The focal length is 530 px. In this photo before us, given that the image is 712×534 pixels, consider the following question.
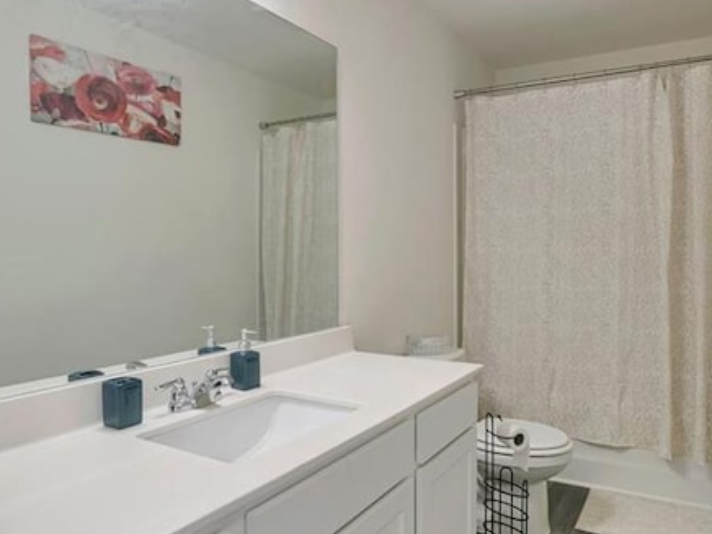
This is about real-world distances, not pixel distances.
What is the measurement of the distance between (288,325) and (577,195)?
1626 millimetres

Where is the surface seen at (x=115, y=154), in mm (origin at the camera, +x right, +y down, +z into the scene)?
(-586, -279, 1361)

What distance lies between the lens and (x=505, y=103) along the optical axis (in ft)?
9.05

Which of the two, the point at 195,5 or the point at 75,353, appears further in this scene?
the point at 195,5

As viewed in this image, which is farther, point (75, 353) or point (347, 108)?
point (347, 108)

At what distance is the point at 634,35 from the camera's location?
2.80m

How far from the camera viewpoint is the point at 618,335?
96.7 inches

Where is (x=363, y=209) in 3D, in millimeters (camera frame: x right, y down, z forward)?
(36, -236, 2167)

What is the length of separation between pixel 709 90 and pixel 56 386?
2.69m

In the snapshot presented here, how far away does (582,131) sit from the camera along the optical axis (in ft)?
8.32

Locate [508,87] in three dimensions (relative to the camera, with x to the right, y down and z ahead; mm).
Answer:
(816, -959, 2721)

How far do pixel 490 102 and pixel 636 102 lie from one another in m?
0.74

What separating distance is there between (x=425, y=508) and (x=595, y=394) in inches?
57.4

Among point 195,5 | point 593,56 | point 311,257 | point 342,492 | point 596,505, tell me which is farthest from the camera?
point 593,56

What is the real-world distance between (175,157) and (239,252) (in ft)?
1.13

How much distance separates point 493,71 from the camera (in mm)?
3453

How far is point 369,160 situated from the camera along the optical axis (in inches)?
86.7

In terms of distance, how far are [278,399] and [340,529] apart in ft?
1.48

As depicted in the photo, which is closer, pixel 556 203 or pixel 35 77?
pixel 35 77

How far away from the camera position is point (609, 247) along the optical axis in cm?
248

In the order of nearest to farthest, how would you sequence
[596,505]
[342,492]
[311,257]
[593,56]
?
[342,492] → [311,257] → [596,505] → [593,56]

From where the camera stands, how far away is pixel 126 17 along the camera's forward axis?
1.37 m

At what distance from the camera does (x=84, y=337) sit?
1292 mm
